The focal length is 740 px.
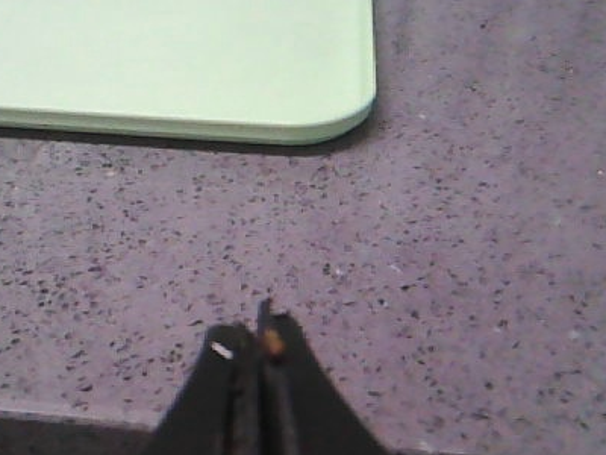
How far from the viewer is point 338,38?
1.203 ft

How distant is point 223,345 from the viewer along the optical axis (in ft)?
0.341

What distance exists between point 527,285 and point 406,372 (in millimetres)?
53

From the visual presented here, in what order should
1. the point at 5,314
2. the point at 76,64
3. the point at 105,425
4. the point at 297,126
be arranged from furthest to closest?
1. the point at 76,64
2. the point at 297,126
3. the point at 5,314
4. the point at 105,425

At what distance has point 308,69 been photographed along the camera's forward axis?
338mm

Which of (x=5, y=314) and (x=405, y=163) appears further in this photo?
(x=405, y=163)

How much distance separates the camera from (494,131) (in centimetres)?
30.1

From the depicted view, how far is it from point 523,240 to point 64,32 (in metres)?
0.245

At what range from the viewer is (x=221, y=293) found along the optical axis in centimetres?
21.8

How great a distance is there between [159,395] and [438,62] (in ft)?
0.741

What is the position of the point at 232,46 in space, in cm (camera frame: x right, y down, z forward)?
(-3.4, -8.8, 35.6)

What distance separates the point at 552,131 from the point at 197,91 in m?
0.145

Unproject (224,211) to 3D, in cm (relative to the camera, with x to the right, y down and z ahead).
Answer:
(-2.6, -0.5, 24.9)

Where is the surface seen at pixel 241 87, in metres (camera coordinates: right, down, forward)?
(-0.027, -0.061, 0.321)

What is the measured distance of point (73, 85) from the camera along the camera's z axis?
316mm

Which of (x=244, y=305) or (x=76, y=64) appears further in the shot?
(x=76, y=64)

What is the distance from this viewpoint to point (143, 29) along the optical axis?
14.50 inches

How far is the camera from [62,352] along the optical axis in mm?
196

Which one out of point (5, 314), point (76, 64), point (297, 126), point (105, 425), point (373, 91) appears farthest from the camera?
point (76, 64)

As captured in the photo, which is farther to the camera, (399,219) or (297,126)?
(297,126)

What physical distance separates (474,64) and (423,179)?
0.106 metres

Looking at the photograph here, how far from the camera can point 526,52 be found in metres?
0.364

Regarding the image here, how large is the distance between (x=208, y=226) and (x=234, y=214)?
0.011 m
